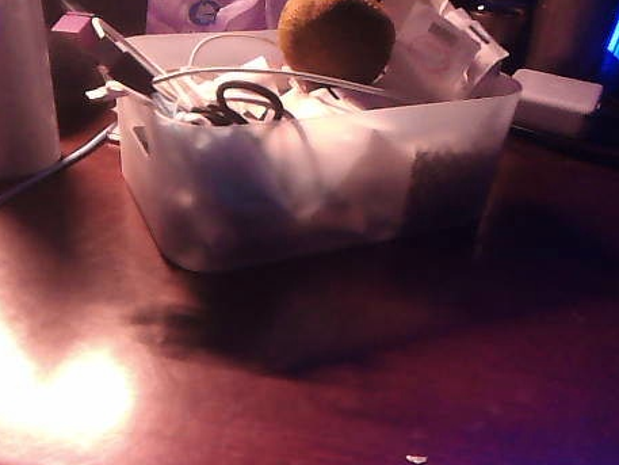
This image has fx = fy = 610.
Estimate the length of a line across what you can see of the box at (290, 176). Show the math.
Real span ≈ 22.4 cm
Edges: (129, 186), (496, 165)
Apparent span = √((496 - 129)² + (186 - 165)²) = 368 px
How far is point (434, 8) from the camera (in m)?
0.373
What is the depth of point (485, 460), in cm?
24.7
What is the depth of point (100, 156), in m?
0.442
